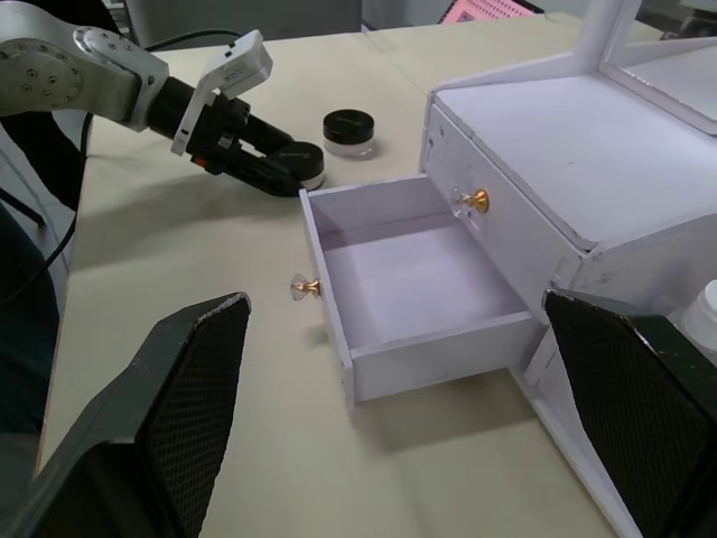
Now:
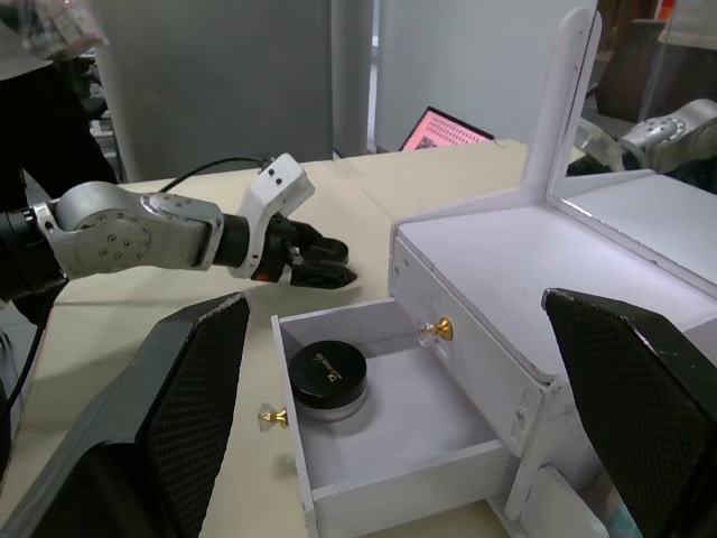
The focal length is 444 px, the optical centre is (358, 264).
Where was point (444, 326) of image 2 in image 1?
[480, 198]
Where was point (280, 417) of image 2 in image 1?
[312, 287]
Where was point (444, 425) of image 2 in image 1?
[470, 299]
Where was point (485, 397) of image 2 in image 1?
[518, 268]
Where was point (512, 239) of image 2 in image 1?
[559, 109]
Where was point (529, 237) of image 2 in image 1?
[578, 107]
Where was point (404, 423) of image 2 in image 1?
[432, 296]
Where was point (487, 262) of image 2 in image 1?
[531, 132]
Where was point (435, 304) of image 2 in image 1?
[472, 175]
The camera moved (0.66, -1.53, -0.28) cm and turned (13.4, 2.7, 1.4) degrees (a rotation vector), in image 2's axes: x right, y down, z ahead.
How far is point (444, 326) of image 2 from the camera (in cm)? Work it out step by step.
Match in image 1: (480, 198)
Lens distortion: small
Without the rotation = (480, 198) rotated by (-13.4, -2.7, -1.4) degrees = (456, 300)
Shift in y = 300 - 326 = -26 px
Pixels from centre = 300 - 264 = 36 px
Depth = (focal length * move down - pixels from centre * move ahead) / shift = (444 * (-1.53) - 36 * (-0.28)) / (-26) = (-679.32 - (-10.08)) / (-26) = -669.24 / (-26) = 25.7 cm
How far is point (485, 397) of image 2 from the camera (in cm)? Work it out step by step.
Match in image 1: (518, 268)
Lens distortion: small
Without the rotation = (518, 268) rotated by (-13.4, -2.7, -1.4) degrees = (500, 369)
Shift in y = 369 - 397 = -28 px
Pixels from centre = 369 - 264 = 105 px
Depth = (focal length * move down - pixels from centre * move ahead) / shift = (444 * (-1.53) - 105 * (-0.28)) / (-28) = (-679.32 - (-29.4)) / (-28) = -649.92 / (-28) = 23.2 cm
